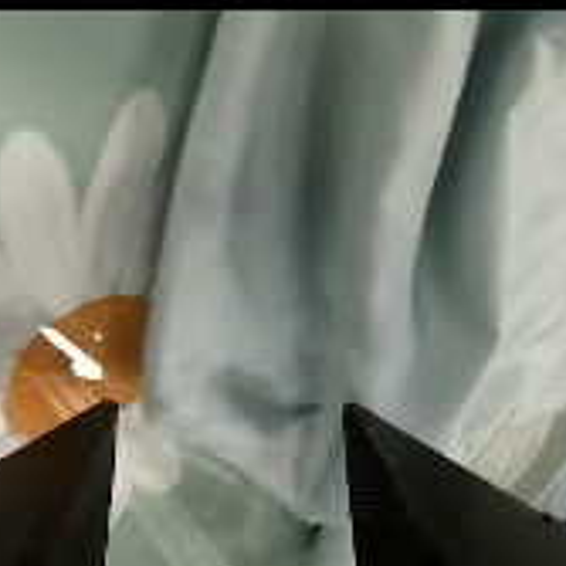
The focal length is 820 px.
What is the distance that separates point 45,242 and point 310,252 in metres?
0.074

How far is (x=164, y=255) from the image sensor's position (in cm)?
16.7

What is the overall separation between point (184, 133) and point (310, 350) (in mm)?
85

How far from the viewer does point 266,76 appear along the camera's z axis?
16.0 cm

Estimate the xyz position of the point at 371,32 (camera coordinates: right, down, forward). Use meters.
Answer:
(0.018, -0.052, 0.172)

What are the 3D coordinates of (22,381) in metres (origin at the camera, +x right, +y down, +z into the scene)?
(-0.052, 0.020, 0.161)

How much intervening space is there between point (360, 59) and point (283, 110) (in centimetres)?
2.1

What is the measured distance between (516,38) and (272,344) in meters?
0.098

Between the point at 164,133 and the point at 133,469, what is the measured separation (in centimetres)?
9.1

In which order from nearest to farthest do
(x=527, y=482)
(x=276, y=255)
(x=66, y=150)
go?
(x=66, y=150) → (x=276, y=255) → (x=527, y=482)

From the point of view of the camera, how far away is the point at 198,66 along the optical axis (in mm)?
149

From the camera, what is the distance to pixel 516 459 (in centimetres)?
45.7

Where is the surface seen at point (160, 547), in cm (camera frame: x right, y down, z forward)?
(-3.6, 7.8, 23.6)

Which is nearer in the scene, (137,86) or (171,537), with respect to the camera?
(137,86)

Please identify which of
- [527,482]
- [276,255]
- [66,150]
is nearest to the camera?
[66,150]

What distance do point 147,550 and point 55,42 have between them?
0.511 ft

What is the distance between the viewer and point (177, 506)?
0.751 feet

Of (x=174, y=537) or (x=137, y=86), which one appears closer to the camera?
(x=137, y=86)

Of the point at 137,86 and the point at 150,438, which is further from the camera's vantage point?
the point at 150,438

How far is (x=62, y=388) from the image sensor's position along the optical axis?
0.171 metres

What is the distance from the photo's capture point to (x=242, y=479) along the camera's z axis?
24.2 cm

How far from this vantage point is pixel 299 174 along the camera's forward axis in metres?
0.184

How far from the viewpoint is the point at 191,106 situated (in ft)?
0.501
